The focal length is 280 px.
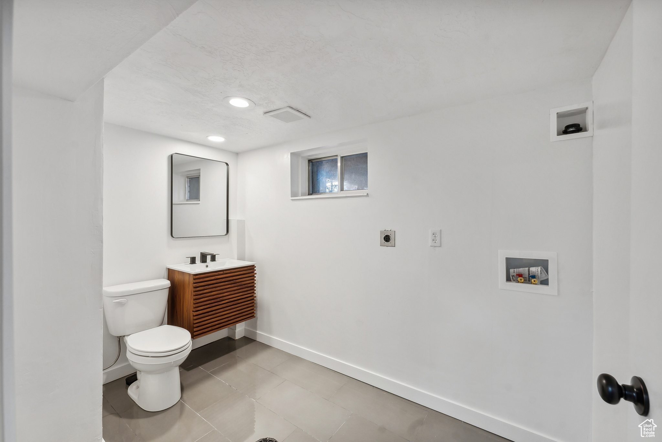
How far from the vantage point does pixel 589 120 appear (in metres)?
1.53

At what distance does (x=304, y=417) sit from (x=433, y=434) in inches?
33.2

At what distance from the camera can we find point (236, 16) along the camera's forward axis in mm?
1103

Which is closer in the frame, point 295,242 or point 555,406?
point 555,406

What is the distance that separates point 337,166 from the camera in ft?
8.95

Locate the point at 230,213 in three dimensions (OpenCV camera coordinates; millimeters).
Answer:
(-1174, -92, 3295)

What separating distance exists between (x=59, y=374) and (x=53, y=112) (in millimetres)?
1037

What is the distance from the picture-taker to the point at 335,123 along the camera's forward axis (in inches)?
92.1

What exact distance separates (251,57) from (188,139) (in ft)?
5.81

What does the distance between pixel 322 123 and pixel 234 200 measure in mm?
1555

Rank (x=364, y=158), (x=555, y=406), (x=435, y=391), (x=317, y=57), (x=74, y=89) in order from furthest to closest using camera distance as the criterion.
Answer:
1. (x=364, y=158)
2. (x=435, y=391)
3. (x=555, y=406)
4. (x=317, y=57)
5. (x=74, y=89)

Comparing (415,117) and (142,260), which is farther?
(142,260)

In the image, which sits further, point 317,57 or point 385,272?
point 385,272

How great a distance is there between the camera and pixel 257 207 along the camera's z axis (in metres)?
3.17

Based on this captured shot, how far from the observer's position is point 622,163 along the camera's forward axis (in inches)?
43.3

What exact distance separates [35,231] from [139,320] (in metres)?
1.57

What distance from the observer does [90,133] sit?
1.22 metres

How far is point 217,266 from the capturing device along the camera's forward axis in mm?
2818

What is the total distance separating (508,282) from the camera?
1768 mm

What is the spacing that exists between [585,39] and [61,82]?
6.87ft

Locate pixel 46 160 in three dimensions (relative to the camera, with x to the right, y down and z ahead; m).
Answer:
(-1.09, -0.23, 1.08)

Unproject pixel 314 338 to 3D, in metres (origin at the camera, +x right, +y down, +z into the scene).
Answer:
(-0.16, 1.13, 2.71)

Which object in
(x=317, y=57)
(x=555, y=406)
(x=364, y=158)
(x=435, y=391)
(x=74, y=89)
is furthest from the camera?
(x=364, y=158)
